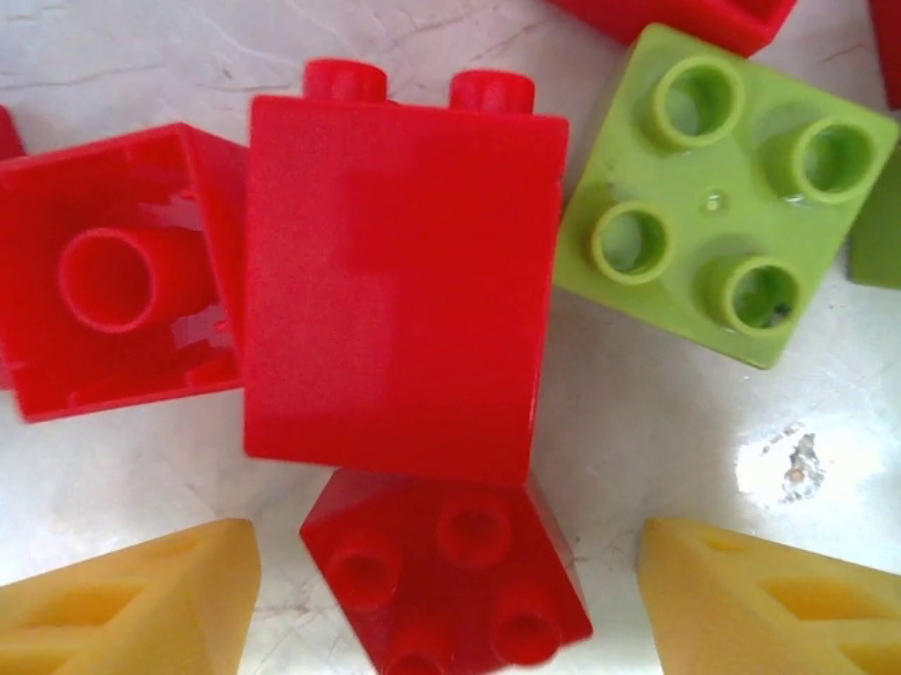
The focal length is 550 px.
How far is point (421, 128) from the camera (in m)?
0.053
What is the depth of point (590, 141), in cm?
6.9
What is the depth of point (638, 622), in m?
0.096
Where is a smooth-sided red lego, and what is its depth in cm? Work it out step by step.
Location: (401, 221)
Endpoints: (375, 470), (411, 106)
Size in pixels = sqrt((411 - 375)^2 + (470 - 106)^2) = 366 px
Real size ≈ 3.8 cm
Depth = focal length * real size / size in pixels = 550 * 3.8 / 366 = 5.7 cm
